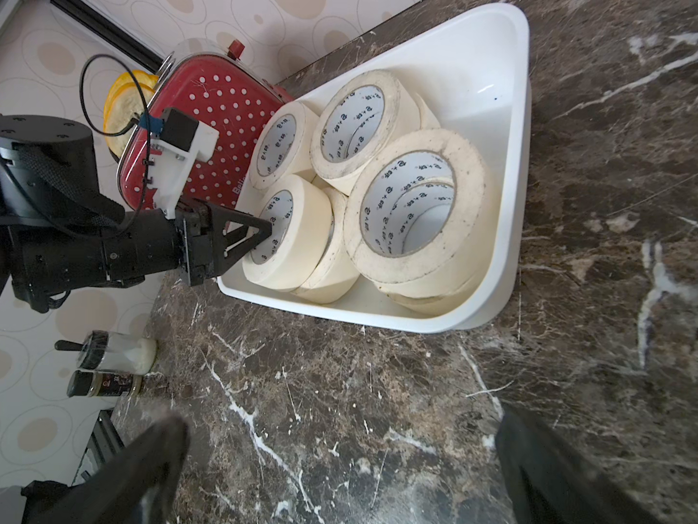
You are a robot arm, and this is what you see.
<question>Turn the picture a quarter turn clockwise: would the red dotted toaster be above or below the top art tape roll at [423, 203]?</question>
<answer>above</answer>
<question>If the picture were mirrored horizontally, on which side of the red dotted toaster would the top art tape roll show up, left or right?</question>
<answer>left</answer>
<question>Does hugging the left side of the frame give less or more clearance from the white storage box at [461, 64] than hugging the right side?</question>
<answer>more</answer>
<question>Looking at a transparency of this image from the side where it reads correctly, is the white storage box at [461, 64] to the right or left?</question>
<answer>right</answer>
